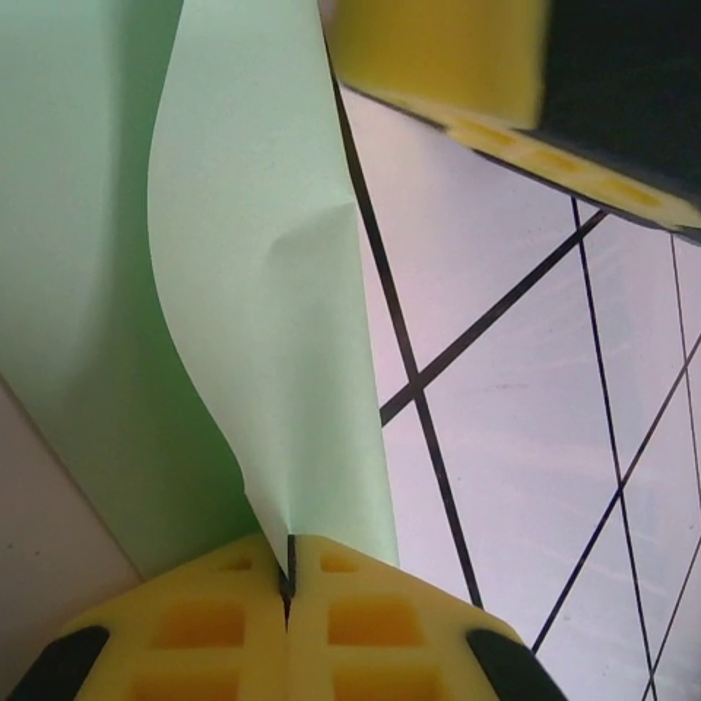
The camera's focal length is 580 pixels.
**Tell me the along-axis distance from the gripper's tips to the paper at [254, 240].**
Approx. 0.8 inches

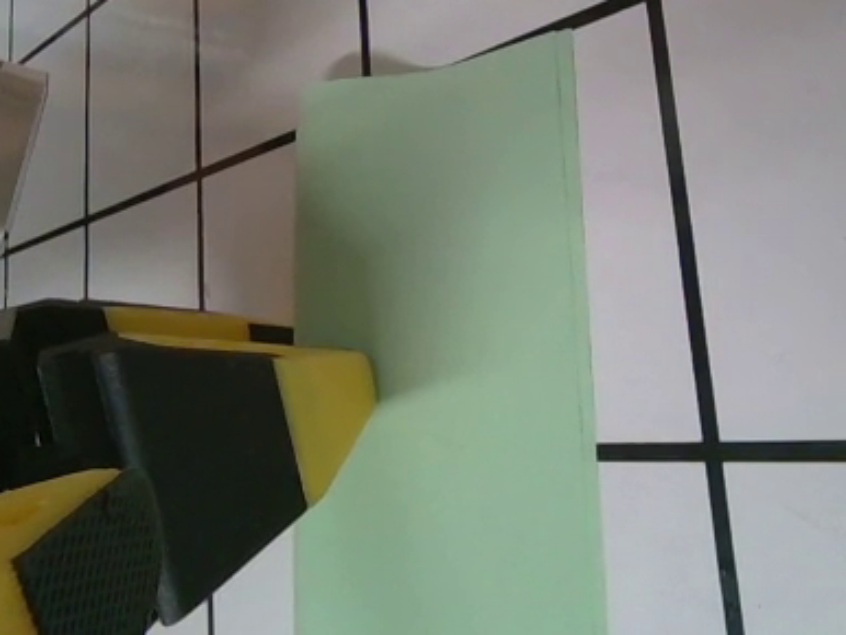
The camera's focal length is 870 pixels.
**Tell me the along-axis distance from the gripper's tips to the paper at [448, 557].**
Approx. 3.5 inches

